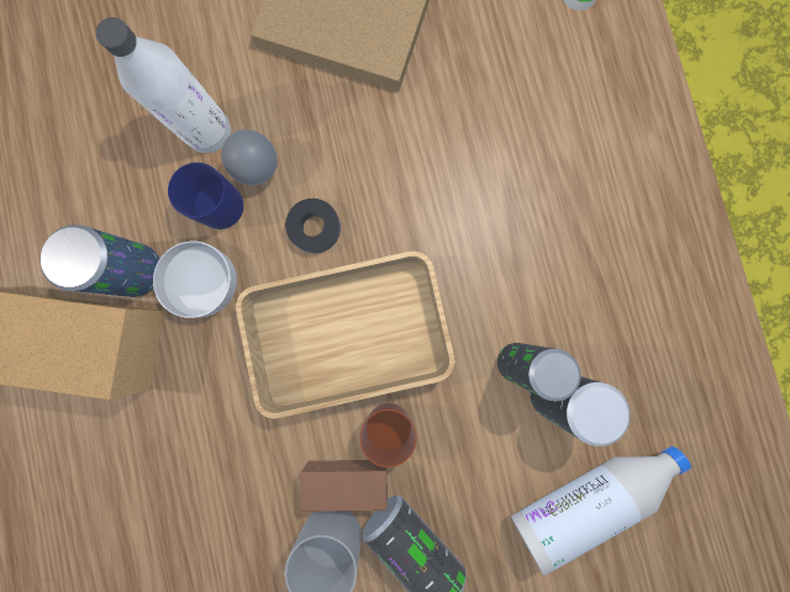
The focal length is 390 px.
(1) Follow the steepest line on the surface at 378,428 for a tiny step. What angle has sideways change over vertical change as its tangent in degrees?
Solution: Approximately 90°
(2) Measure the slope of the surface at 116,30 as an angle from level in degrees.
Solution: Approximately 0°
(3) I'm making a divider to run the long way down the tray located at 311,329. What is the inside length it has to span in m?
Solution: Approximately 0.238 m
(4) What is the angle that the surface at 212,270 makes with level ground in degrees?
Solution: Approximately 0°
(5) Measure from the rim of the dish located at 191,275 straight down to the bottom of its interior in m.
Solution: Approximately 0.020 m
